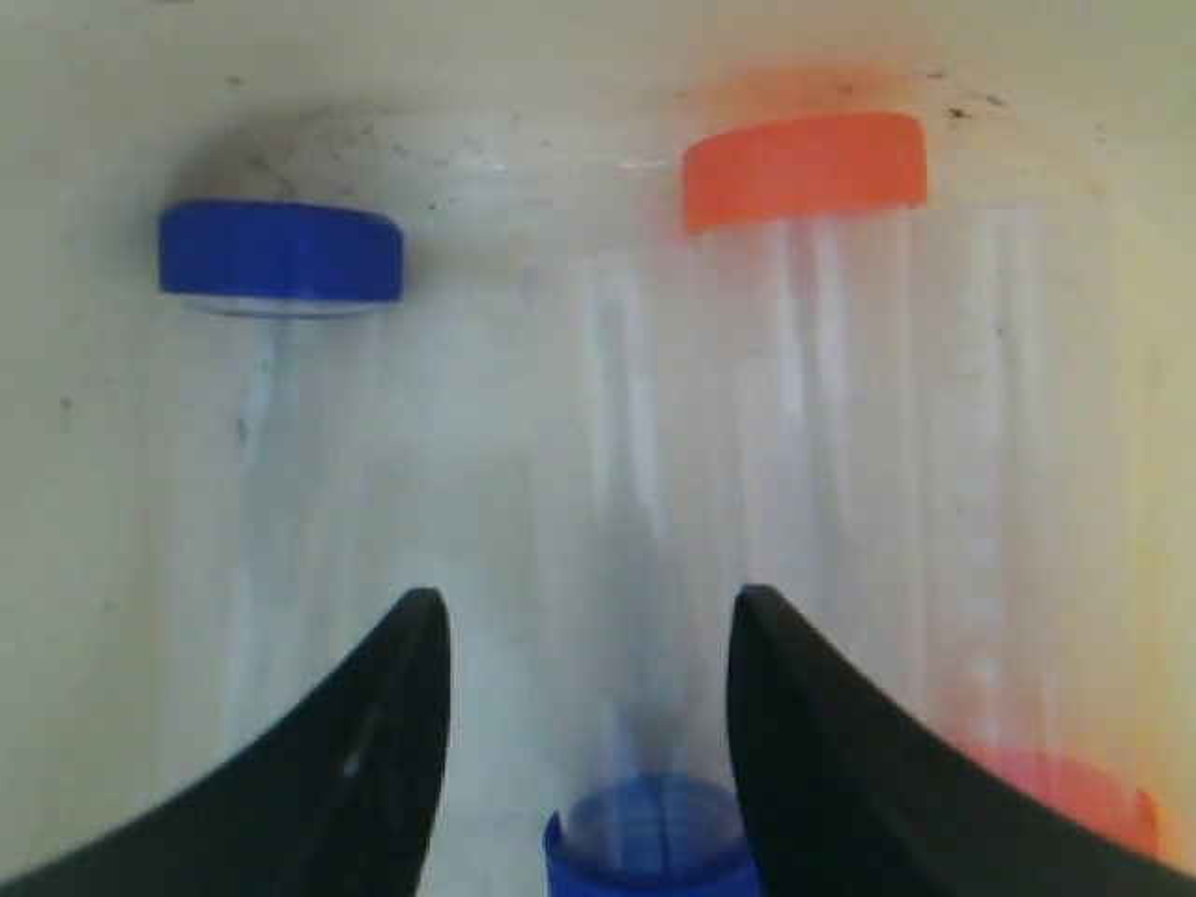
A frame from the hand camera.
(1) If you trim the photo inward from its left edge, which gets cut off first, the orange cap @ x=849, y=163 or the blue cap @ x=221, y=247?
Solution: The blue cap.
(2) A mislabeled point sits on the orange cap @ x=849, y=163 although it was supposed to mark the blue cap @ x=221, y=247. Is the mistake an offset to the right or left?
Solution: Right.
